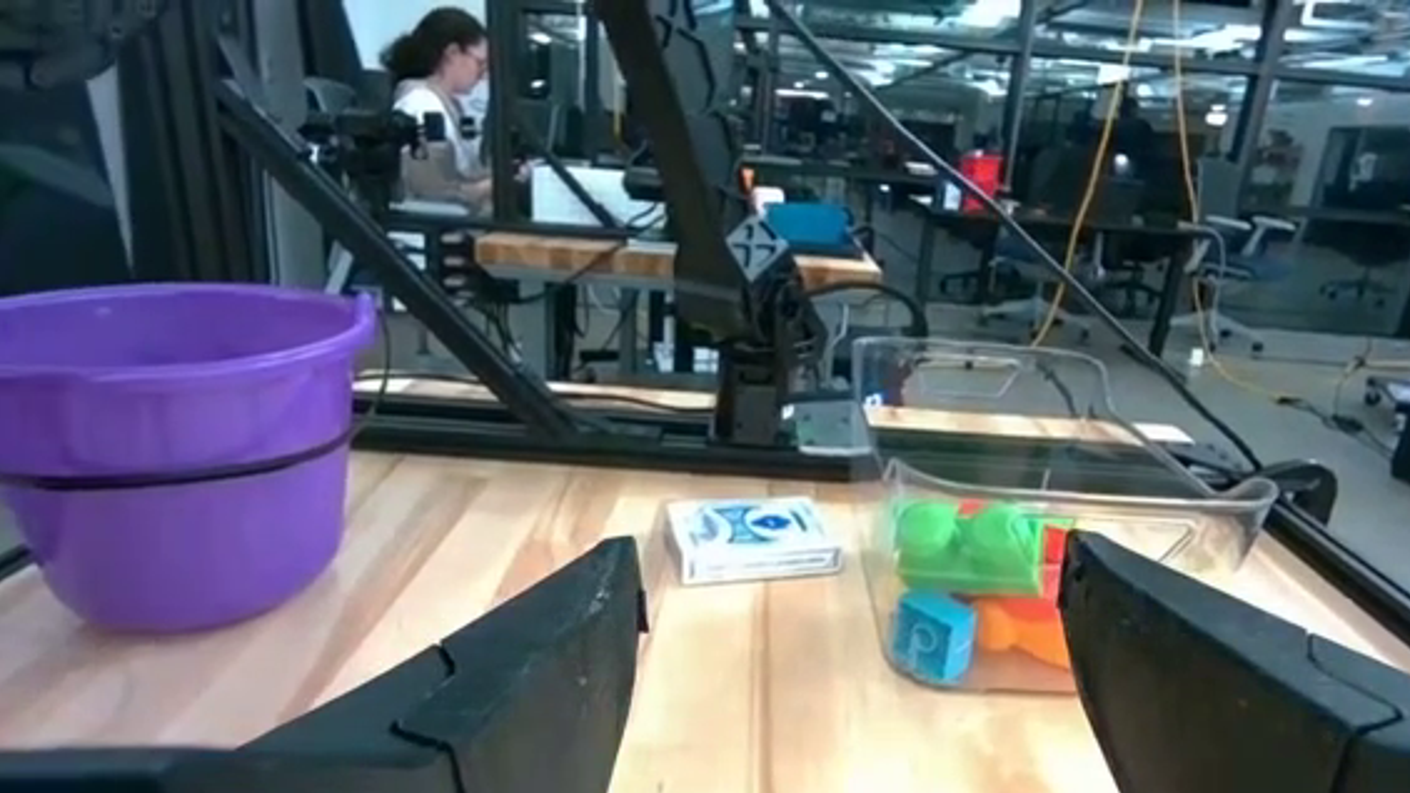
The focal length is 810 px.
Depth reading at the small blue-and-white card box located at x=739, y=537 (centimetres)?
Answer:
46.2 centimetres
